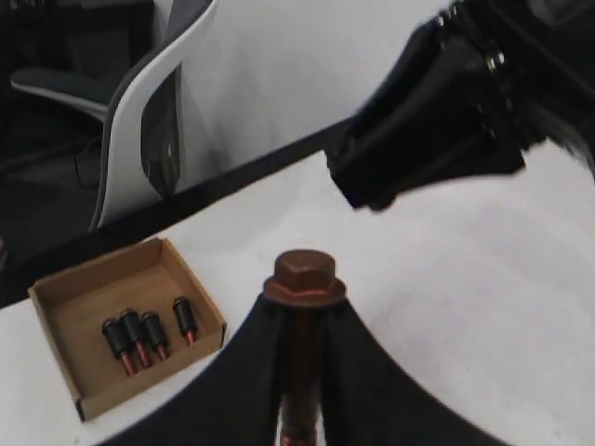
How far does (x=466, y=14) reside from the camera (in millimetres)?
183

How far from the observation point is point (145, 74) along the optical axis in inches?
20.08

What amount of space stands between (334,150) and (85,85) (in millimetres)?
1025

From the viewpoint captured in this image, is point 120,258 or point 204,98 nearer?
point 120,258

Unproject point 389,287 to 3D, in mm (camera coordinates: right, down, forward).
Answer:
(122, 113, 615)

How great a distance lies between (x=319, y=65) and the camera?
100.1 centimetres

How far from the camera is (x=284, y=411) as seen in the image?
4.30 inches

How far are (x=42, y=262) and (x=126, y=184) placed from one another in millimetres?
139

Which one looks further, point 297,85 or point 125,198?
point 297,85

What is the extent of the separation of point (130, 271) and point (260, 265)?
0.537ft

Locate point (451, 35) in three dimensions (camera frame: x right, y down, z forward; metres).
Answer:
(0.060, -0.065, 0.180)

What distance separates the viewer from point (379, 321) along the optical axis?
570 millimetres

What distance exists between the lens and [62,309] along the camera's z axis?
1.724 ft

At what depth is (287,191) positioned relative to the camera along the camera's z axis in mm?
747

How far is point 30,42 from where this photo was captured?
1.194 m

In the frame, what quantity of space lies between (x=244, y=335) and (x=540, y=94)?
4.94 inches

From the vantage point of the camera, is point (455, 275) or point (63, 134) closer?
point (455, 275)
